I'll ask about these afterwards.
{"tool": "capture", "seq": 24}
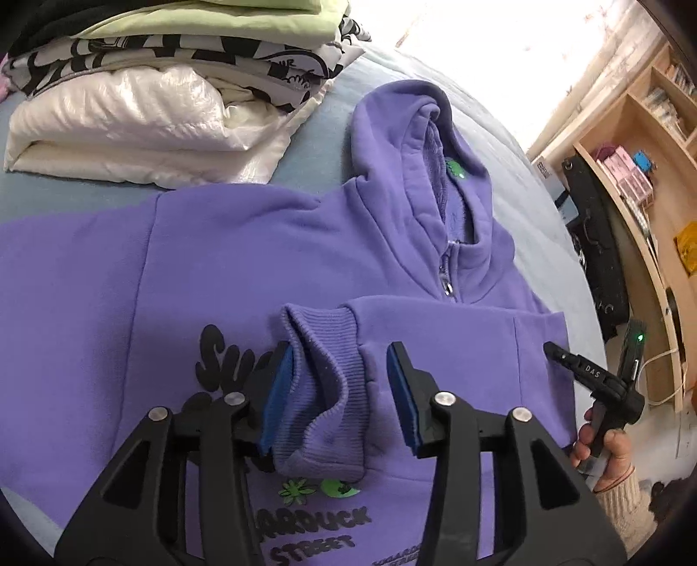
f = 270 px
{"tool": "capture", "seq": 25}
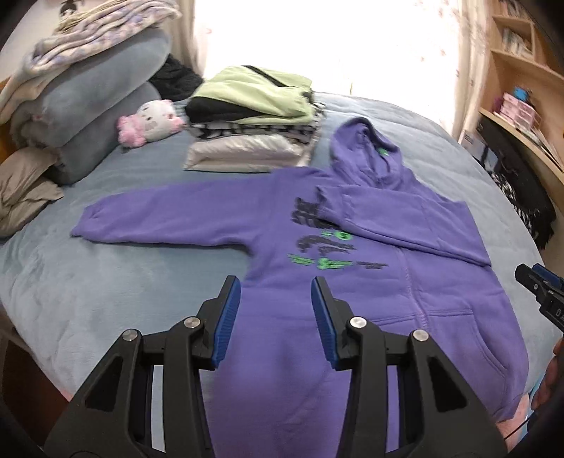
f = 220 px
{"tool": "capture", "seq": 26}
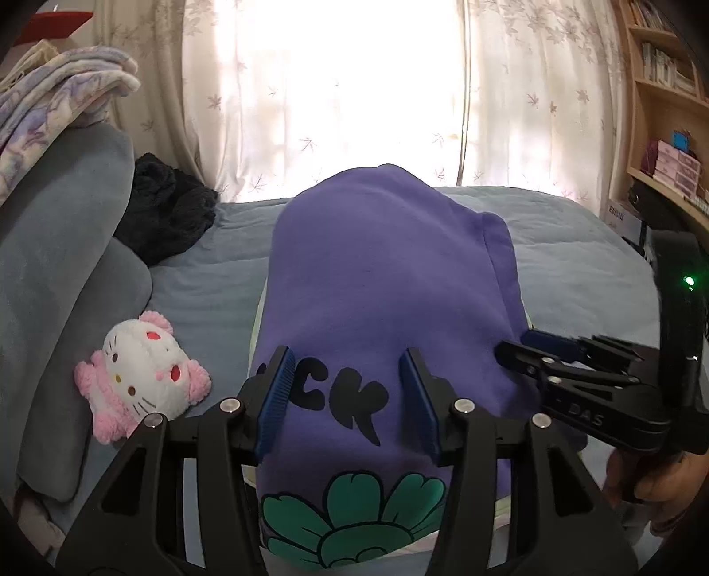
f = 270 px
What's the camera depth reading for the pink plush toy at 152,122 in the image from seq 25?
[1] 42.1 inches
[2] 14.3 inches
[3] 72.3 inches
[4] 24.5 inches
[4]
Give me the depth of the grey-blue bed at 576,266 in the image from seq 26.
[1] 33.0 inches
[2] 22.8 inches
[2]
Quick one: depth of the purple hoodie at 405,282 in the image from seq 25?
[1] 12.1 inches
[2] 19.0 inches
[1]
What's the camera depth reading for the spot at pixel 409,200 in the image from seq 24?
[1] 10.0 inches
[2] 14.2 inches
[1]
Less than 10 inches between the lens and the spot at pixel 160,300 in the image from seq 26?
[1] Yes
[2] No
[2]
